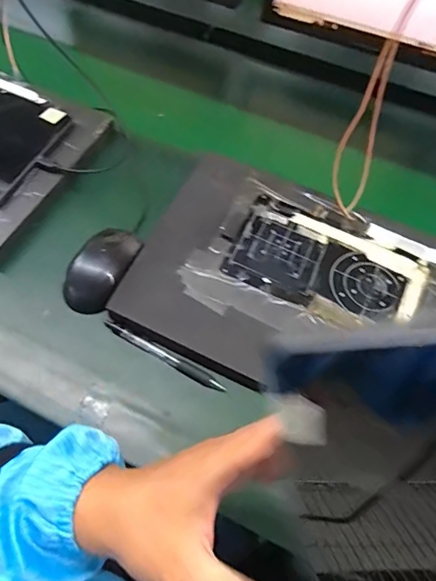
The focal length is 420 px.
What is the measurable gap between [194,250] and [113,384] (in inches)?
6.65

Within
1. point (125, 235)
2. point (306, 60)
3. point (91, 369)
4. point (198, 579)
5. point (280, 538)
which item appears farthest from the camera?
point (306, 60)

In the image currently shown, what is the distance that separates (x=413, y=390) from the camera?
40.6cm

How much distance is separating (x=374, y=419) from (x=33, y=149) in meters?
0.487

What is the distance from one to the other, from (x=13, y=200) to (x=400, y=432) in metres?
0.477

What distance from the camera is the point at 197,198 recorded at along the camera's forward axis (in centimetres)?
51.2

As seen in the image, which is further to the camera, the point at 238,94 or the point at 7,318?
the point at 238,94

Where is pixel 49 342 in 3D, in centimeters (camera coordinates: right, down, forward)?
(-17.7, 5.4, 43.2)

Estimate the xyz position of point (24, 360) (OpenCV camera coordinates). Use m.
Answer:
(-0.197, 0.070, 0.418)

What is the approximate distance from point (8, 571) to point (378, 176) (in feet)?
2.182

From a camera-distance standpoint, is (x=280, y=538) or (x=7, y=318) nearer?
(x=280, y=538)

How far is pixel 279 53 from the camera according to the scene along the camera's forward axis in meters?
0.798

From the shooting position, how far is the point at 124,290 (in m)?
0.444

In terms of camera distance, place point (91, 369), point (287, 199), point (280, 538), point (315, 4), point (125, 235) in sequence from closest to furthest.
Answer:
point (280, 538)
point (91, 369)
point (125, 235)
point (287, 199)
point (315, 4)

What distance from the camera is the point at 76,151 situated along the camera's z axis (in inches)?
20.72

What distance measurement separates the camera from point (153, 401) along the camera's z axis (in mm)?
423

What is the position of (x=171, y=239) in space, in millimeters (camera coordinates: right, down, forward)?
(-55, -58, 475)

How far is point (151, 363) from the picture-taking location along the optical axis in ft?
1.431

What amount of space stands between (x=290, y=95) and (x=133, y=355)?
2.110 ft

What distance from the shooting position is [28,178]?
485 mm

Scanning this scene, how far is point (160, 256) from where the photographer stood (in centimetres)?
46.4

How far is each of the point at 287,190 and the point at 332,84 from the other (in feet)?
1.342

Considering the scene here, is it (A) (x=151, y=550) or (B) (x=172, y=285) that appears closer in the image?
(A) (x=151, y=550)
